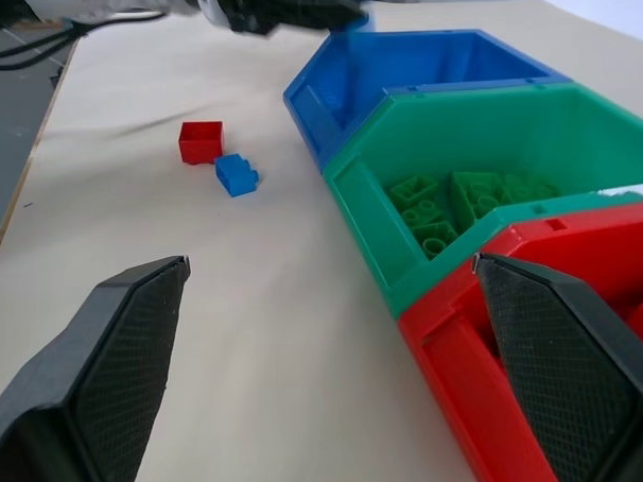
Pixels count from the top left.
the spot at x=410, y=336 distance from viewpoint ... 18.6 cm
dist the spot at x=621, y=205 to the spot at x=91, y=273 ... 27.5 cm
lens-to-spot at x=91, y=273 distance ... 24.3 cm
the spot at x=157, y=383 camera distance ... 8.0 cm
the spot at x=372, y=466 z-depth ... 17.2 cm
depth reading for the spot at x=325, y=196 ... 30.5 cm
